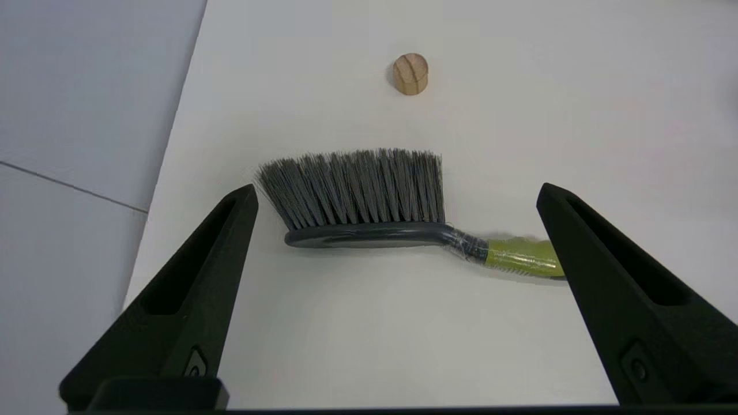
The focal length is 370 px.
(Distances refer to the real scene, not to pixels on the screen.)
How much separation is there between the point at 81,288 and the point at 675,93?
0.564 meters

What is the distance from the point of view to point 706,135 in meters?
0.310

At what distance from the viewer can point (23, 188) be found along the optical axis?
0.380 meters

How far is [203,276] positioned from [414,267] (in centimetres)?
24.5

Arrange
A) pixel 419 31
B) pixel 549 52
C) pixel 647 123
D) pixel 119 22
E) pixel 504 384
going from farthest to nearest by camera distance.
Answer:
pixel 119 22, pixel 419 31, pixel 549 52, pixel 647 123, pixel 504 384

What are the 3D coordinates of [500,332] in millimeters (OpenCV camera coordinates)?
(98, 93, 289)

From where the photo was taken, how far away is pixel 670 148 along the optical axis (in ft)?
1.018

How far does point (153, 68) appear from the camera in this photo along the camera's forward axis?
39.6cm

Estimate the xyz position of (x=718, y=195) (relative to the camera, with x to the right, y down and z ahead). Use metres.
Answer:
(0.276, -0.014, 0.296)

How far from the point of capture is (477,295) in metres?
0.299

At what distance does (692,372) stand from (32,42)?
612 mm

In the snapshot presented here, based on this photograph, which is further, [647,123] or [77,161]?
[77,161]

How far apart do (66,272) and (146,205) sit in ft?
0.307

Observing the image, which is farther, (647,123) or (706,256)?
(647,123)

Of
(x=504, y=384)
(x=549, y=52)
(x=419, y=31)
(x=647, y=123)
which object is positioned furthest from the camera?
(x=419, y=31)

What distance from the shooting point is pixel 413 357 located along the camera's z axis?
0.292 m

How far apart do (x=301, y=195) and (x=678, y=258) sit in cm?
29.7

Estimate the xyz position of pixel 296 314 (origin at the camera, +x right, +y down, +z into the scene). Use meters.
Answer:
(-0.066, 0.087, 0.314)

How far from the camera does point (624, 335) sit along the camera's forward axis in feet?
0.263

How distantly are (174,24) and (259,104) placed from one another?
0.139m

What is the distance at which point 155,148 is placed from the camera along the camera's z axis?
1.243ft

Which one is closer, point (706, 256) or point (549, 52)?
point (706, 256)

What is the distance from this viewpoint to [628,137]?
318 mm
